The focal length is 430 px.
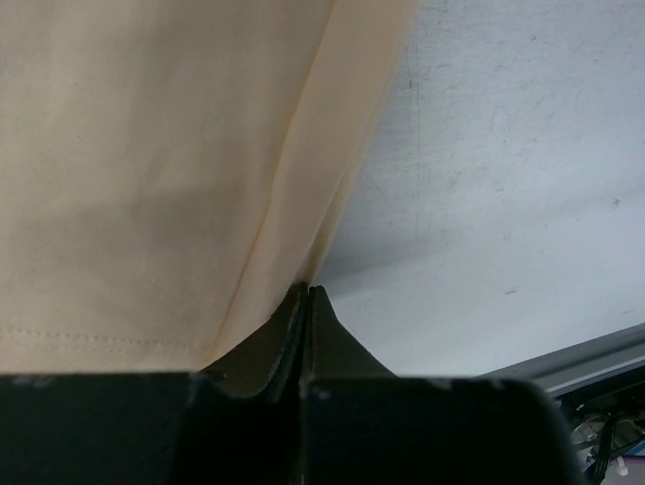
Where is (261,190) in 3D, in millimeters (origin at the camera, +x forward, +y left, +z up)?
(125, 18, 15)

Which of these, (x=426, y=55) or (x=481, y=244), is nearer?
(x=426, y=55)

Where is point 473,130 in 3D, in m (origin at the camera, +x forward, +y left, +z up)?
(0.137, -0.049, 0.036)

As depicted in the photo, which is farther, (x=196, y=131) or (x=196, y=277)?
(x=196, y=277)

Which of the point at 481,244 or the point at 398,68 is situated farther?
the point at 481,244

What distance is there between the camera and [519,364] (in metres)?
0.227

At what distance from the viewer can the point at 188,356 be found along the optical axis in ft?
0.490

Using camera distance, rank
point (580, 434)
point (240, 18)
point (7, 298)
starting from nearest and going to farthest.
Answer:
point (240, 18), point (7, 298), point (580, 434)

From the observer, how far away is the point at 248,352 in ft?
0.289

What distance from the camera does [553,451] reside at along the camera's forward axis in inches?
1.17

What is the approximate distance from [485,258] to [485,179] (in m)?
0.038

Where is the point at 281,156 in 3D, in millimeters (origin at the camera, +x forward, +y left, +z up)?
(122, 12, 24)

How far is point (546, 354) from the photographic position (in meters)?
0.231

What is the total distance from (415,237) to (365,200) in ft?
0.091

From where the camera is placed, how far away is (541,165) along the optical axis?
15.4cm

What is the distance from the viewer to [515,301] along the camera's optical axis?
0.194 metres

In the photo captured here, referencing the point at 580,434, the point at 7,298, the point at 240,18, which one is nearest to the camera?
the point at 240,18

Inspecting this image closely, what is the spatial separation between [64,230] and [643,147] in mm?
206

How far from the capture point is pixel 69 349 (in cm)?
13.4

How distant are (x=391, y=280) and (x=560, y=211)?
7.5cm

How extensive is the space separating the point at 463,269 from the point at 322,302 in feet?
0.245

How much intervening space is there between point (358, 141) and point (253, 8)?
45 mm

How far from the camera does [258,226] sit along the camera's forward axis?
131 millimetres
